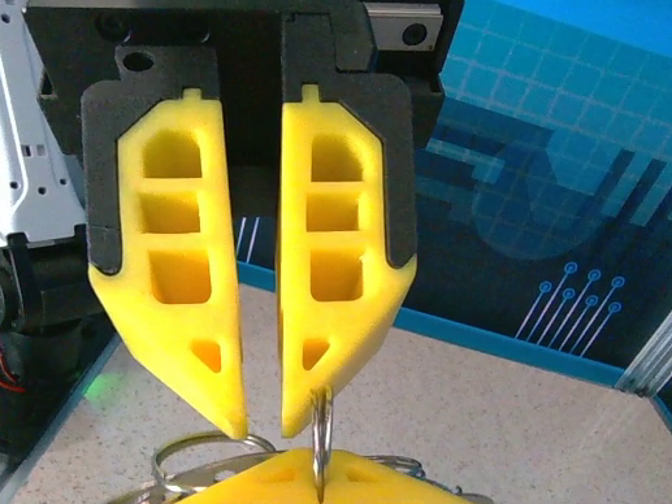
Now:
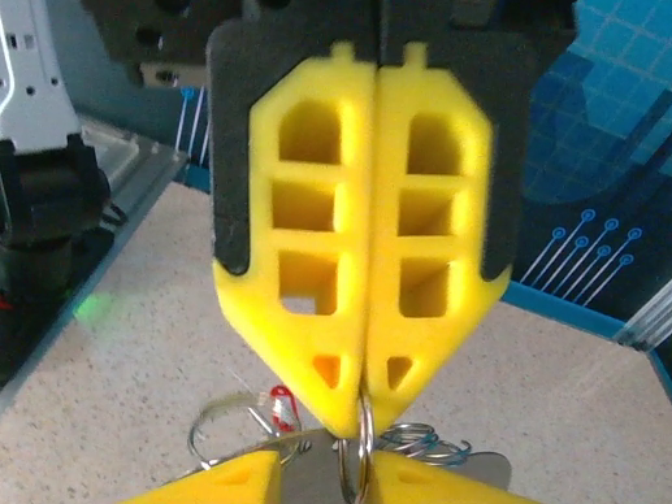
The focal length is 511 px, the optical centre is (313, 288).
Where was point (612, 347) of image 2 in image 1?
[614, 394]
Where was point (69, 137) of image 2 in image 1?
[76, 227]
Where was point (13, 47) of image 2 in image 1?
[27, 155]
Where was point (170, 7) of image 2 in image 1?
moved
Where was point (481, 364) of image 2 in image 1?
[483, 419]
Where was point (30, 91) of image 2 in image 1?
[41, 191]
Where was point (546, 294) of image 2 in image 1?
[542, 347]
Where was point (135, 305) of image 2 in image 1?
[142, 383]
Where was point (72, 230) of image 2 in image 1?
[81, 314]
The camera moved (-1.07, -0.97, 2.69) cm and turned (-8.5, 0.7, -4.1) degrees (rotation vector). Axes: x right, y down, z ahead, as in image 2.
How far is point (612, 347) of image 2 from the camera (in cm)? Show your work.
Same point in image 1: (614, 394)
Lens distortion: small
Without the rotation = (614, 394) rotated by (8.5, -0.7, 4.1) degrees = (594, 337)
Parallax in x = 594 - 612 = -18 px
Pixels from centre = 594 - 313 = 281 px
Depth = (focal length * move right - pixels from centre * move ahead) / parallax = (511 * (-1.07) - 281 * 2.69) / (-18) = (-546.77 - 755.89) / (-18) = -1302.66 / (-18) = 72.4 cm
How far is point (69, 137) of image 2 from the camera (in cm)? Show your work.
Same point in image 1: (76, 227)
Lens distortion: small
Without the rotation = (76, 227) rotated by (8.5, -0.7, 4.1) degrees = (69, 130)
Parallax in y = 130 - 137 = -7 px, too small to triangulate
Estimated depth: about 36.2 cm
